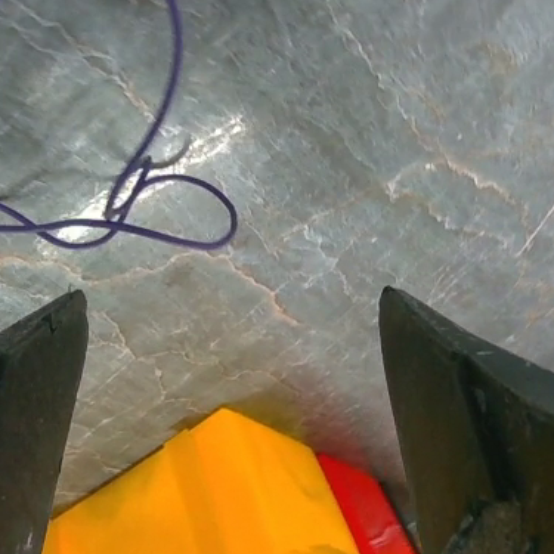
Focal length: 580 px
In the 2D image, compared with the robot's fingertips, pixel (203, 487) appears lower.
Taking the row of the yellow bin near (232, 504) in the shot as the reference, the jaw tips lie above it.
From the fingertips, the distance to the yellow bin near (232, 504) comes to 13.9 cm.
